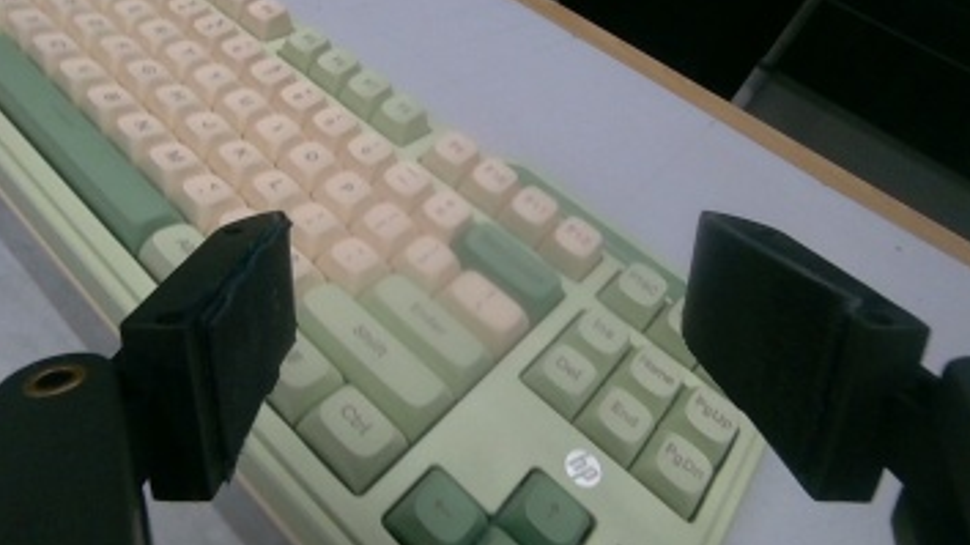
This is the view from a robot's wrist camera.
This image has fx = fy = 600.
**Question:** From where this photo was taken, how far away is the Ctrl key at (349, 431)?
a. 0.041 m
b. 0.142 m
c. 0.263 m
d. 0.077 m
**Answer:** b

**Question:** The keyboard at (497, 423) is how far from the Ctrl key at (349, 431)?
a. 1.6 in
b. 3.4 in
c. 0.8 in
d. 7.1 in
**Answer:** a

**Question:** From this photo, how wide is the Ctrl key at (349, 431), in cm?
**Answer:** 2.1 cm

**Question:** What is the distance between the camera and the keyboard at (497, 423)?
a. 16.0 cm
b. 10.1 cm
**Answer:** a

